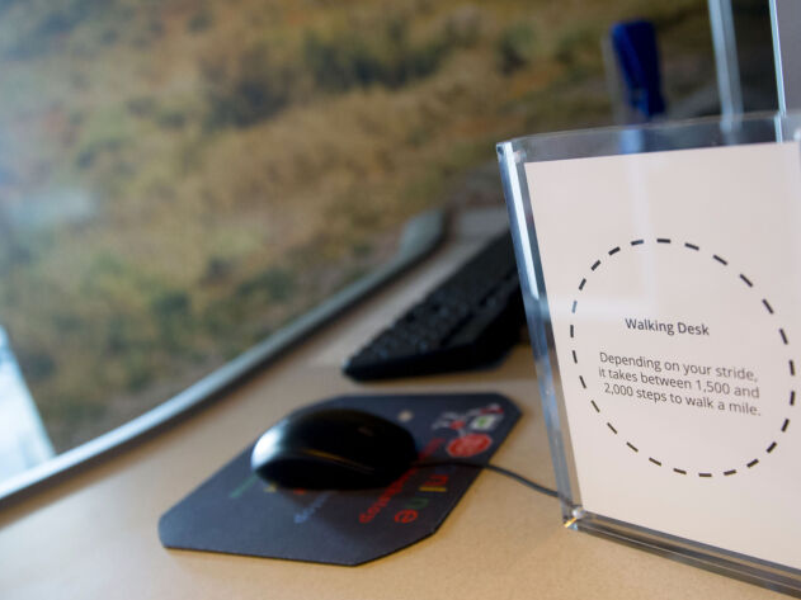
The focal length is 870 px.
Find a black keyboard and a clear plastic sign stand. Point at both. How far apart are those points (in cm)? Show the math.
Black keyboard: at (451, 322), depth ≈ 76.8 cm
Clear plastic sign stand: at (700, 340), depth ≈ 39.7 cm
Difference across the image ≈ 12.5 cm
Depth difference = 76.8 - 39.7 = 37.1 cm
Straight-line distance = sqrt(difference across the image^2 + depth difference^2) = sqrt(12.5^2 + 37.1^2) = 39.1 cm
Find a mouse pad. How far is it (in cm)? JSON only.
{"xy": [357, 510], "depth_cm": 53.9}
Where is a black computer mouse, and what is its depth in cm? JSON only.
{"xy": [333, 450], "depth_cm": 55.2}
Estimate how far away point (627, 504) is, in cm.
45.8
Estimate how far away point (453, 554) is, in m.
0.486
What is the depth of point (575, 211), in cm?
41.5
